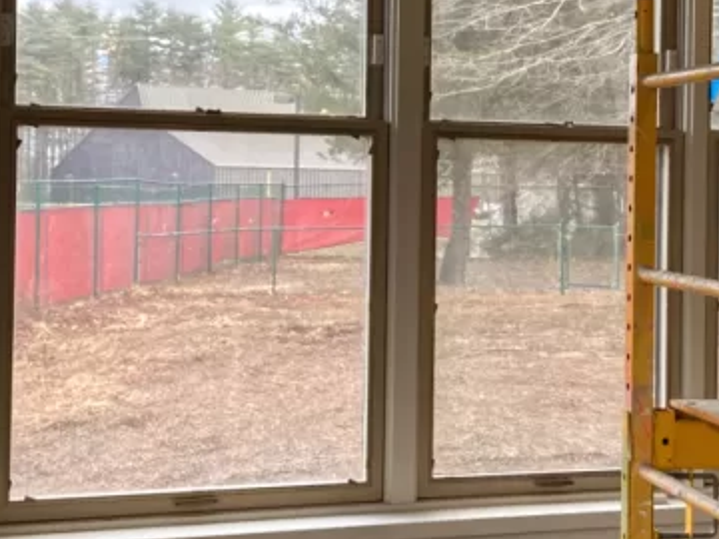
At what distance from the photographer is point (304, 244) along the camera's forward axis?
2.55m

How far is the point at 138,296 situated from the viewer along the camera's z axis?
96.8 inches

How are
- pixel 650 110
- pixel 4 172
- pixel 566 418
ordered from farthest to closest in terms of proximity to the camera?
pixel 566 418
pixel 4 172
pixel 650 110

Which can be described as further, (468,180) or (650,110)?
(468,180)

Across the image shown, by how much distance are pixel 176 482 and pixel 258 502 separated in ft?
0.64

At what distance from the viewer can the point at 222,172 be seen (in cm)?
247

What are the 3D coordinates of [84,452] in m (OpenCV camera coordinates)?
(-0.62, 0.41, 2.43)

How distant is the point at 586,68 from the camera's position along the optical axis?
2680 millimetres

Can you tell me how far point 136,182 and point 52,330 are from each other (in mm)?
380

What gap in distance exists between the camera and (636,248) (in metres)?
1.93

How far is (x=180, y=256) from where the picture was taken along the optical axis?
2474 mm

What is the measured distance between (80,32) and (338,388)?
3.35 ft

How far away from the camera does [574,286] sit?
2.72m

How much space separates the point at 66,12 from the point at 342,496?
1.28 m

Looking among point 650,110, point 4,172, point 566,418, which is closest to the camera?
point 650,110

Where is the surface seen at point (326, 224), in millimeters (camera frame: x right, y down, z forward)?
(-79, -109, 2556)

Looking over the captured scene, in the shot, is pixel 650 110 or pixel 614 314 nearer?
pixel 650 110

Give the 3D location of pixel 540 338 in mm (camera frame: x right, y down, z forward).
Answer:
(451, 169, 2708)

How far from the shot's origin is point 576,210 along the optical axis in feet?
8.90

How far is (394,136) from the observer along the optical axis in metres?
2.53

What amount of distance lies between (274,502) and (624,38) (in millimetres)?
1432

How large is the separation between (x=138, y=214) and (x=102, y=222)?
82 millimetres
